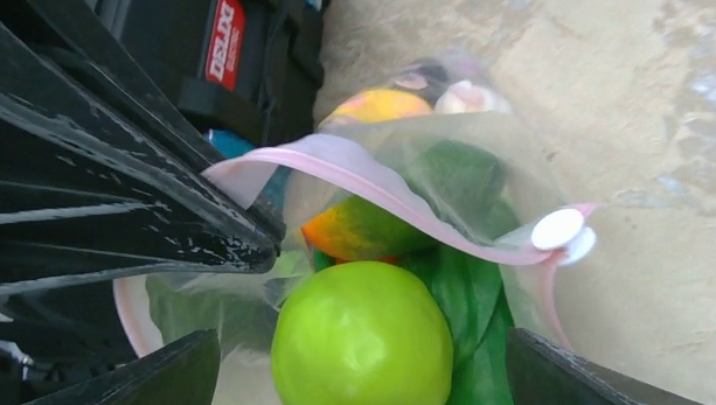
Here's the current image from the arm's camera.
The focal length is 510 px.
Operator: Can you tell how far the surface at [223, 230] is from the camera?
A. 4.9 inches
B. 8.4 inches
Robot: A
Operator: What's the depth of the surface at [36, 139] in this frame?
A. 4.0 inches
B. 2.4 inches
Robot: A
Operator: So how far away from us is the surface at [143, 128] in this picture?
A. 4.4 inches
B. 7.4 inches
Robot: A
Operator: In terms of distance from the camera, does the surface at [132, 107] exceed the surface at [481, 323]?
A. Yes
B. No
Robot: B
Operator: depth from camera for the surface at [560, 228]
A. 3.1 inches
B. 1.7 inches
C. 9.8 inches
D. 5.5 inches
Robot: D
